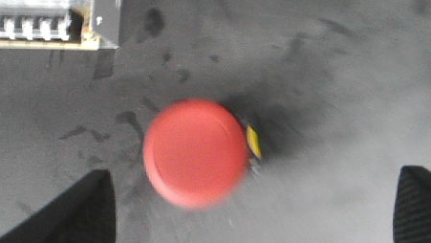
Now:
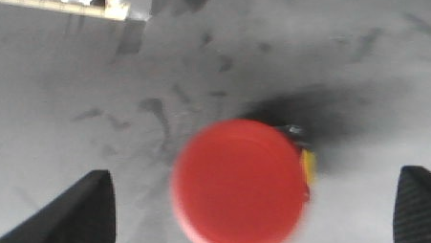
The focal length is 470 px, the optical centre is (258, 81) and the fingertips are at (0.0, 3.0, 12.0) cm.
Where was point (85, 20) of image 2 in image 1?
[65, 54]
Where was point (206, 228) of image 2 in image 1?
[172, 181]
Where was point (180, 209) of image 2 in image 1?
[153, 175]
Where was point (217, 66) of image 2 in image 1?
[177, 78]
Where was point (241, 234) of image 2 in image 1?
[199, 181]
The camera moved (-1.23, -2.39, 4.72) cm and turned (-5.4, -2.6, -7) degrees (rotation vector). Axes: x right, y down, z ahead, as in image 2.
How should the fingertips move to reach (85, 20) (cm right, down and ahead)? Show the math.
Match in image 1: (65, 54)
Lens distortion: small
Without the rotation = (65, 54) rotated by (5.4, 2.6, 7) degrees = (95, -12)
Parallax in y = -12 - 20 = -32 px
Pixels from centre = -12 - 81 = -93 px
Depth = (focal length * move down - pixels from centre * move ahead) / parallax = (470 * (-2.39) - (-93) * 4.72) / (-32) = (-1123.3 - (-438.96)) / (-32) = -684.34 / (-32) = 21.4 cm
Right of the camera = (x - centre x) * depth / focal length = (85 - 258) * 21.4 / 470 = -7.9 cm
Down from the camera = (y - centre y) * depth / focal length = (20 - 81) * 21.4 / 470 = -2.8 cm
Offset = (right, down, depth) - fingertips = (-7.9, -2.8, 21.4) - (0.0, 3.0, 12.0) = (-7.9, -5.8, 9.4) cm
Between the fingers? no
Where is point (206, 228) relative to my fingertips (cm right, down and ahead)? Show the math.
Match in image 1: (172, 181)
Lens distortion: small
Without the rotation = (172, 181) rotated by (5.4, 2.6, 7) degrees = (186, 125)
Parallax in y = 125 - 228 = -103 px
Pixels from centre = 125 - 81 = 44 px
Depth = (focal length * move down - pixels from centre * move ahead) / parallax = (470 * (-2.39) - 44 * 4.72) / (-103) = (-1123.3 - 207.68) / (-103) = -1330.98 / (-103) = 12.9 cm
Right of the camera = (x - centre x) * depth / focal length = (206 - 258) * 12.9 / 470 = -1.4 cm
Down from the camera = (y - centre y) * depth / focal length = (228 - 81) * 12.9 / 470 = 4.0 cm
Offset = (right, down, depth) - fingertips = (-1.4, 4.0, 12.9) - (0.0, 3.0, 12.0) = (-1.4, 1.0, 0.9) cm
Between the fingers? maybe
